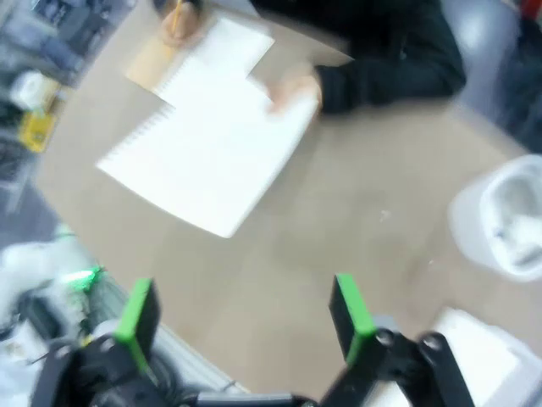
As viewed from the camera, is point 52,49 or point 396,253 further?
point 52,49

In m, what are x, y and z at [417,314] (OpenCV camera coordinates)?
(0.221, 0.156, 0.411)

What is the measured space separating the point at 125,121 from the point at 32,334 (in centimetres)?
81.4

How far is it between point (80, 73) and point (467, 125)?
92.44 inches

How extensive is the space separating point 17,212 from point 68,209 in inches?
80.54

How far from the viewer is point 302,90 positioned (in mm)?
383

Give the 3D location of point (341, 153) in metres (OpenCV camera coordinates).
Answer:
(0.107, -0.087, 0.456)

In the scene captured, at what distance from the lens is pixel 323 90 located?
0.41 m

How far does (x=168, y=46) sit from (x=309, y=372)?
66.9 cm

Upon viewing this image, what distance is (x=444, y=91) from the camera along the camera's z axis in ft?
1.27

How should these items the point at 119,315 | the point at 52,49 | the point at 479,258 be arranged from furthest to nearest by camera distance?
1. the point at 52,49
2. the point at 119,315
3. the point at 479,258

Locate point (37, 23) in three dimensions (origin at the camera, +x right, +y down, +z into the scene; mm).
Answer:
(-1509, -1208, 1286)

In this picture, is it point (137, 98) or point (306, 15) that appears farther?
point (137, 98)

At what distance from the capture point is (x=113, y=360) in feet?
0.26

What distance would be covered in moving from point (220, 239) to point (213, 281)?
0.07m

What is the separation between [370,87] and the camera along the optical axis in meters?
0.41

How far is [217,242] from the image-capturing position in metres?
0.50

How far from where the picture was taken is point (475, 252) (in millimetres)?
334

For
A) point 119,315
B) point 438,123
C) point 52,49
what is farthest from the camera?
point 52,49

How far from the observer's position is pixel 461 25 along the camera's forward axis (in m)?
1.21

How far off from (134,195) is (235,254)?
0.24 metres

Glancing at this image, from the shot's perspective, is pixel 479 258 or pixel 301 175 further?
pixel 301 175

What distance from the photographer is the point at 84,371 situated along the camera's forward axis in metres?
0.08
